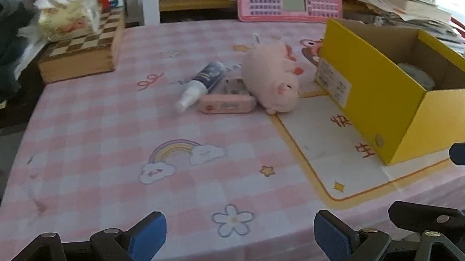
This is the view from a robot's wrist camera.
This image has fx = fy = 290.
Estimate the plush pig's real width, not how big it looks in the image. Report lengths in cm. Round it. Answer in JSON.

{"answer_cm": 7}

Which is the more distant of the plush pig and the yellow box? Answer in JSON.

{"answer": "plush pig"}

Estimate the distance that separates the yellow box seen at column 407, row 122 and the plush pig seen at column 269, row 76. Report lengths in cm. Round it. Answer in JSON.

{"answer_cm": 19}

